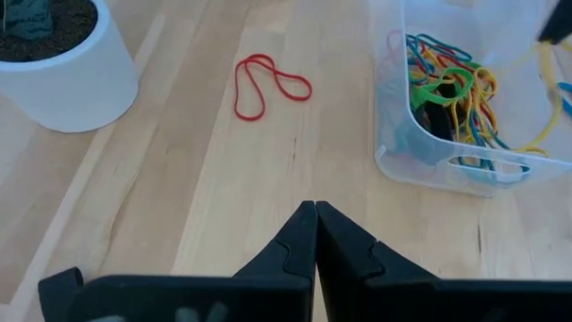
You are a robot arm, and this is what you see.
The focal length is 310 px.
The range from the camera to the point at (352, 244) is 7 centimetres.
From where the picture was taken, the point at (503, 245) is about 25 centimetres away.
From the point at (158, 149) to the point at (559, 112) it is 41 centimetres.
The distance between the lens and the point at (166, 172) is 25 centimetres.
Comparing the point at (559, 112) and the point at (158, 149), the more distant object is the point at (559, 112).
From the camera's viewpoint, the farther of the point at (345, 222) and the point at (420, 214) is the point at (420, 214).
The Euclidean distance from the point at (166, 172) to the point at (345, 222) measures 20 centimetres.
The real-world distance between the point at (352, 244) and the point at (503, 245) is approximately 25 centimetres.
